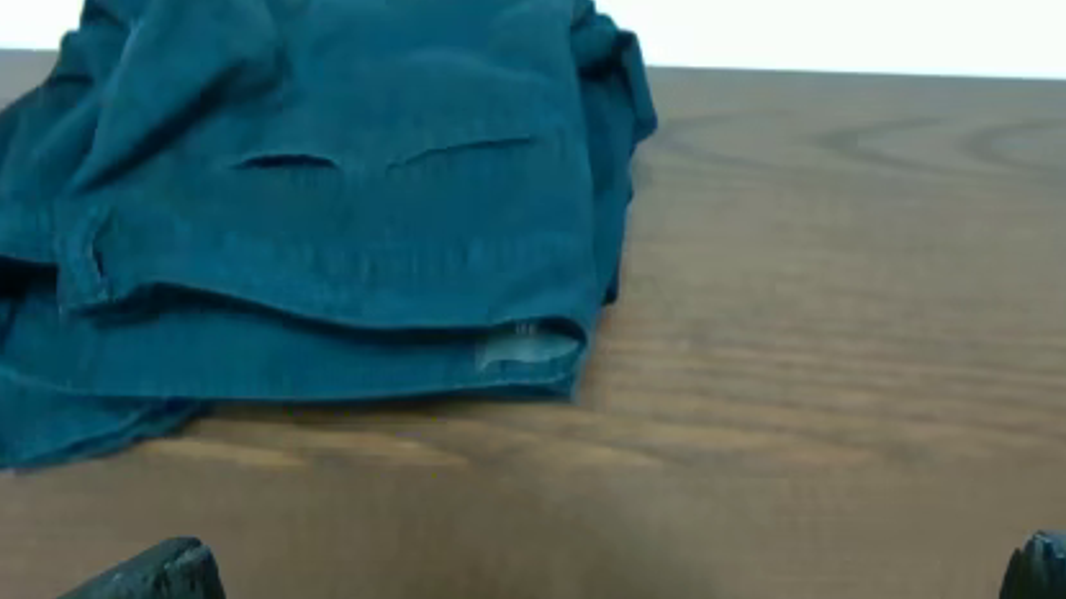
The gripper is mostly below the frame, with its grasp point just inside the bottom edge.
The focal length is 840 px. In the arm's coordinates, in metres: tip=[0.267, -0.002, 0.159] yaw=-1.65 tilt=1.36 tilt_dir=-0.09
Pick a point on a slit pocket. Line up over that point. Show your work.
Slit pocket: at (407, 155)
Where the gripper would land: below the picture
Error right in the picture ≈ -0.078 m
Error up in the picture ≈ 0.232 m
Picture right, in the arm's axes = (cos(yaw), sin(yaw)) = (cos(-1.65), sin(-1.65)) = (-0.079, -0.997)
Picture up, in the arm's axes = (-sin(yaw), cos(yaw)) = (0.997, -0.079)
Move = error right × picture right + error up × picture up = -0.078 × (-0.079, -0.997) + 0.232 × (0.997, -0.079) = (0.237, 0.059) m
New position = tip + move = (0.267, -0.002) + (0.237, 0.059) = (0.504, 0.057) m
Distance to move = √(0.237² + 0.059²) = 0.244 m
Already lined up (within 0.02 m)? 0.244 ≥ 0.02, so no
